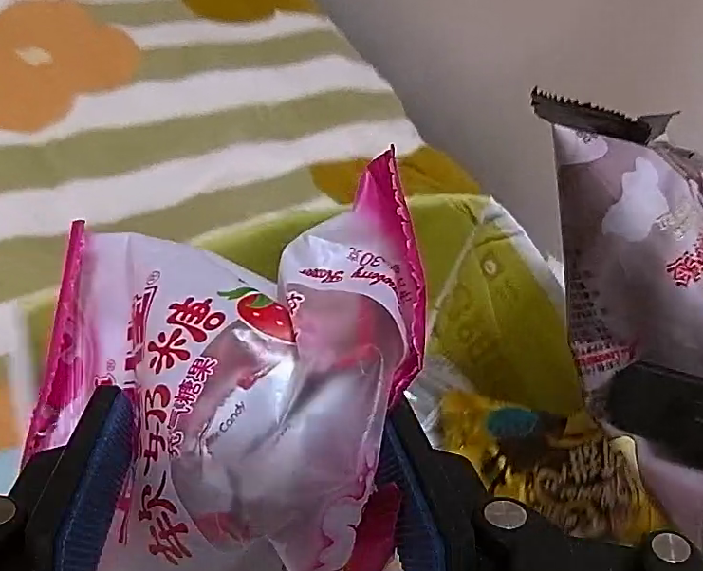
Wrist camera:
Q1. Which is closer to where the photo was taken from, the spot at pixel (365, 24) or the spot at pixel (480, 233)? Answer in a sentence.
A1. The spot at pixel (480, 233) sits closer.

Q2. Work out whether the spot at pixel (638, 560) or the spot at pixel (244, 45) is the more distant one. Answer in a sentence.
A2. It's the spot at pixel (244, 45).

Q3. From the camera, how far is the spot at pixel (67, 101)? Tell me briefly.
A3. About 25.8 inches.

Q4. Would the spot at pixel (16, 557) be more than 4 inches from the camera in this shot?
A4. No

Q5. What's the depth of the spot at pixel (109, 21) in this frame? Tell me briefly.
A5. Somewhere near 29.9 inches.

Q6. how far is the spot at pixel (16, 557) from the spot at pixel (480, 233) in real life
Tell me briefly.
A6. 12.0 inches

